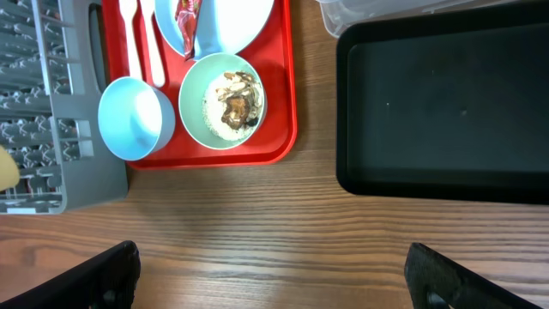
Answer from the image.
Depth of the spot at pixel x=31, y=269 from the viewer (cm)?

58.0 cm.

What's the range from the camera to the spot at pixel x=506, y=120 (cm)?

28.8 cm.

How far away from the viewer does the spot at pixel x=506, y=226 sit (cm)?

30.0 cm.

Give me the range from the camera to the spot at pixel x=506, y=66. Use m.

0.284 m.

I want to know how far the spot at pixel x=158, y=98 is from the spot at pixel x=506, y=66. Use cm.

40.8 cm.

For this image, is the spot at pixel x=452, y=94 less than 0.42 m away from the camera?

Yes.

